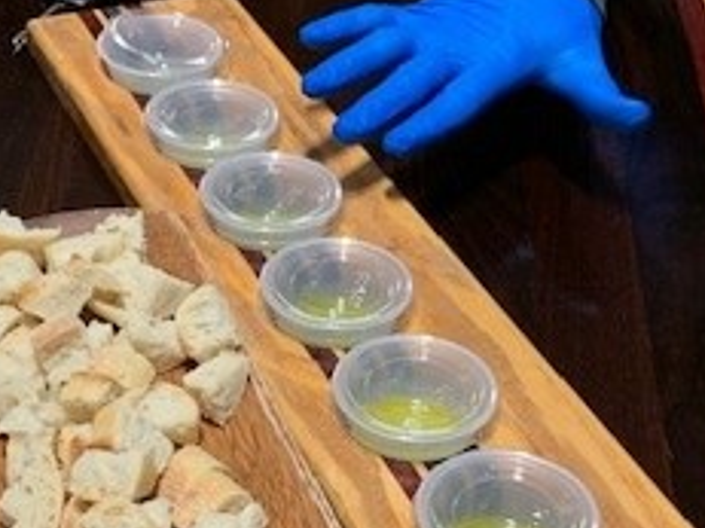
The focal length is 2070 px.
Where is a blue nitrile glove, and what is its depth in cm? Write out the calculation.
Location: (465, 56)
Edges: (306, 74), (599, 44)
Size in pixels = sqrt((599 - 306)^2 + (74 - 44)^2) = 295 px
True size: about 13.3 cm
Depth = focal length * true size / size in pixels = 2070 * 13.3 / 295 = 93.3 cm
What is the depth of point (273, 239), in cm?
86.4
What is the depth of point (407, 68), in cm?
91.7
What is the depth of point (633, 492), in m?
0.763
